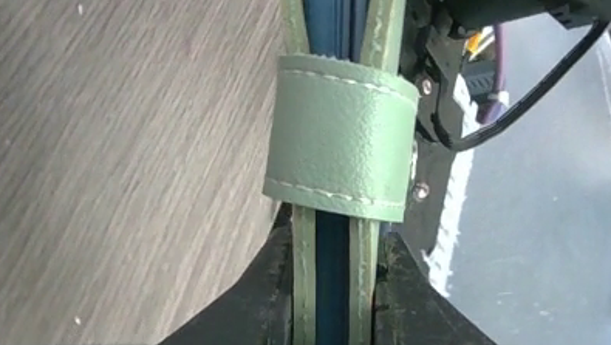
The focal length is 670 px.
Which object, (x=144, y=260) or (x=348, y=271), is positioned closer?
(x=348, y=271)

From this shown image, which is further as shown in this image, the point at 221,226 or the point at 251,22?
the point at 251,22

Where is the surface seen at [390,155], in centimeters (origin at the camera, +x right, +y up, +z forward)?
(1.3, 0.3, 9.8)

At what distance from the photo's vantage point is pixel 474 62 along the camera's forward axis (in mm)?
435

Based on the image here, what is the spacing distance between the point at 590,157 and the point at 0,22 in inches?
22.54

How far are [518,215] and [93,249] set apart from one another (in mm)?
339

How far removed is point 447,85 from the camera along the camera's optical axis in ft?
1.236

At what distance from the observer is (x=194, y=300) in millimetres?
230

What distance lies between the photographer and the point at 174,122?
0.231 metres

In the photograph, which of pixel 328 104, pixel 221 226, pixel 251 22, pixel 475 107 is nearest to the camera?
pixel 328 104

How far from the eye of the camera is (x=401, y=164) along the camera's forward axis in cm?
10.1

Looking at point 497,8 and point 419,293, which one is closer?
point 419,293

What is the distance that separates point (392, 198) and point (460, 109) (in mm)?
314

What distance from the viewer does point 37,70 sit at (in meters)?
0.193

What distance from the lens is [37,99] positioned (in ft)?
0.632

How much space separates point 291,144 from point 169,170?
138 millimetres

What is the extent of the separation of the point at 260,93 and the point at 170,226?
7.1cm

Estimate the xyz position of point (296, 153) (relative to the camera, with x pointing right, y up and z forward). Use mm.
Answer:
(-1, 3, 96)

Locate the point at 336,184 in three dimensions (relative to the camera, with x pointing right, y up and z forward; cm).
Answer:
(0.4, -0.2, 9.4)

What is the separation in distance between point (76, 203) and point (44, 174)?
1.3 cm

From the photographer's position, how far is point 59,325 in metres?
0.191

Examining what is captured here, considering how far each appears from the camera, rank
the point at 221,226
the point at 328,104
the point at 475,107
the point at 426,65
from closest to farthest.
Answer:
the point at 328,104 → the point at 221,226 → the point at 426,65 → the point at 475,107

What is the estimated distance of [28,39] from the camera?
19.2cm
